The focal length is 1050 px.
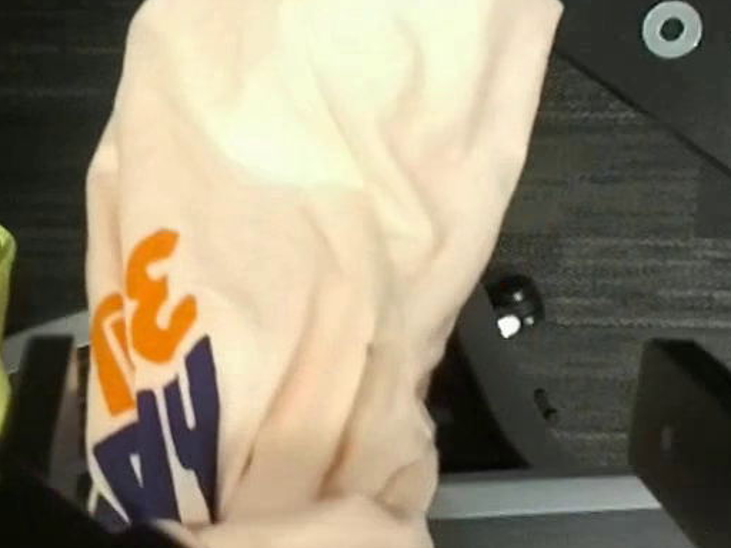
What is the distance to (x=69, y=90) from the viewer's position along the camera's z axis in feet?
4.362

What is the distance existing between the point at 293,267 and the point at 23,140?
1140 mm

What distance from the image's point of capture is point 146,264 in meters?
0.291

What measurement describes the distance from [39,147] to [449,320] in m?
1.124

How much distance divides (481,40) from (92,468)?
0.598 feet

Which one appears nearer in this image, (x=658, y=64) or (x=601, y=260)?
(x=658, y=64)

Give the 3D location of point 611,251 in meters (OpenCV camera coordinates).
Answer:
(0.309, -0.030, 1.442)

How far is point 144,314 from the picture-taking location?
28.1 cm

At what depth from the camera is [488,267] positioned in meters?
1.435

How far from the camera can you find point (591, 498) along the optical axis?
0.281 metres

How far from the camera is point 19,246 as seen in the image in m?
1.370

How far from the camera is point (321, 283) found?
29.9cm

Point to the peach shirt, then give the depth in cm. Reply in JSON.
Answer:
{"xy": [299, 140], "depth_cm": 33.3}

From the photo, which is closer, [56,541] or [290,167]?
[56,541]

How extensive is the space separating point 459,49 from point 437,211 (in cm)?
5.3

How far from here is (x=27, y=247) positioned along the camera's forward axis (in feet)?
4.502

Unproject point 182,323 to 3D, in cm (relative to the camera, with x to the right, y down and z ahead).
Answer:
(-4.9, 1.3, 27.5)
